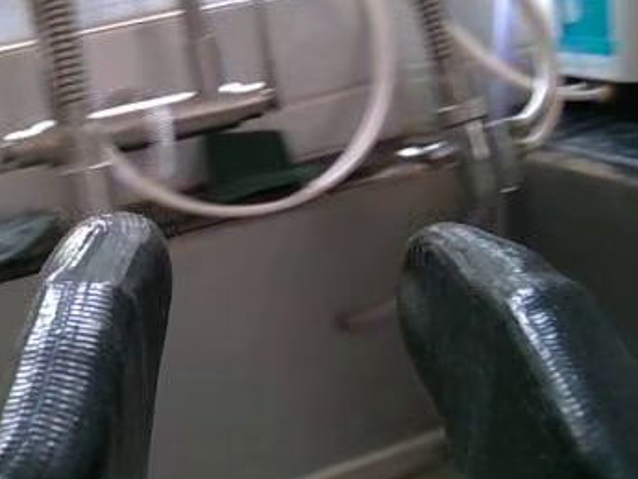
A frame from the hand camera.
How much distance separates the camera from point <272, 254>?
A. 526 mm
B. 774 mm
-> A
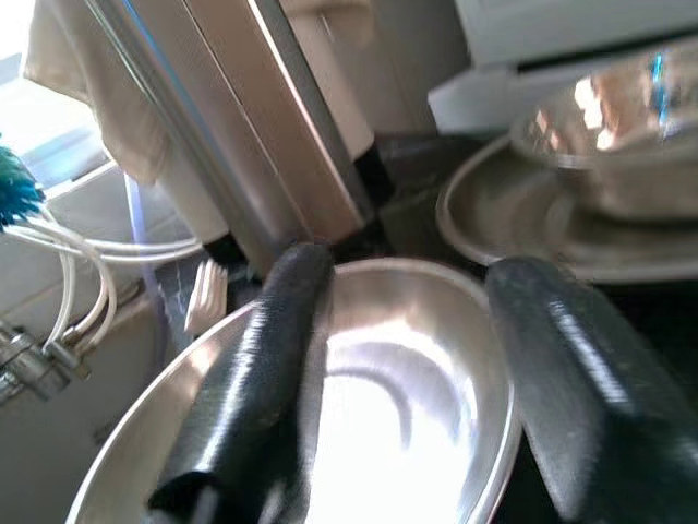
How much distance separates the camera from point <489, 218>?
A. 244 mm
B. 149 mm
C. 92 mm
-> A
